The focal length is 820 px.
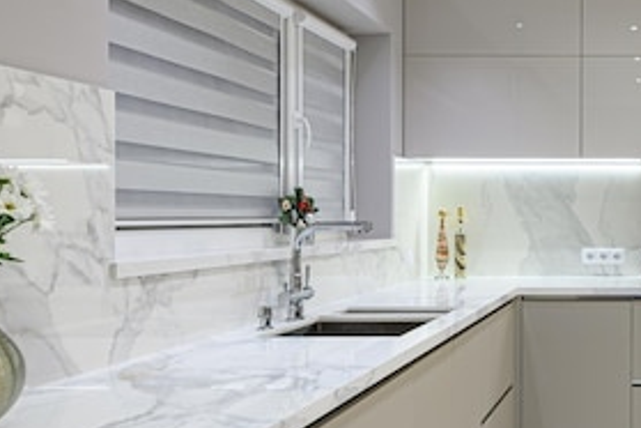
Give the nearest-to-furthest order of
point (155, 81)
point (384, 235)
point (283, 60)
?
point (155, 81) → point (283, 60) → point (384, 235)

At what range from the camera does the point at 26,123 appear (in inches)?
62.1

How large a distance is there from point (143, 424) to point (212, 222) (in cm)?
135

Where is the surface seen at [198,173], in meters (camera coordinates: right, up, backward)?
(-0.35, 0.12, -2.56)

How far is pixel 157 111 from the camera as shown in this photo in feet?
7.84

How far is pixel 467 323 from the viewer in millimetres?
2462

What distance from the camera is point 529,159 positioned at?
3.83 metres

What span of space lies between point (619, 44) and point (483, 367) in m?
1.77

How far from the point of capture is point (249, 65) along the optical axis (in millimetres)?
2869

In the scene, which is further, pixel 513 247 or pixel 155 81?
pixel 513 247

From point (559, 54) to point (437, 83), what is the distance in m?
0.59

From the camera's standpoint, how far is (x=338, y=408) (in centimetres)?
154

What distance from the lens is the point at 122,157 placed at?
88.5 inches

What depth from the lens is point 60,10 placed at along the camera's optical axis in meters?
1.66

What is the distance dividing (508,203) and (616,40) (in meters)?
0.99

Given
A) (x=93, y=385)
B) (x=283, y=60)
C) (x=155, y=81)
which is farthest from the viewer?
(x=283, y=60)

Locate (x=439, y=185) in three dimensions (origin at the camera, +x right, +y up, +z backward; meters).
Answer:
(0.63, 0.15, -4.22)

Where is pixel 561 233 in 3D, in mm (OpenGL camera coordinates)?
(1234, -101, -4051)

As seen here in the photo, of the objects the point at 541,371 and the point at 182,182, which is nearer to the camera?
the point at 182,182

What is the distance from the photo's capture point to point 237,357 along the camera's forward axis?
191 cm

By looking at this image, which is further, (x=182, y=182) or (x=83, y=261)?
(x=182, y=182)

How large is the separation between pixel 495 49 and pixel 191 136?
1812 millimetres

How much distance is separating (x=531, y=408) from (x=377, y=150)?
1.34 m
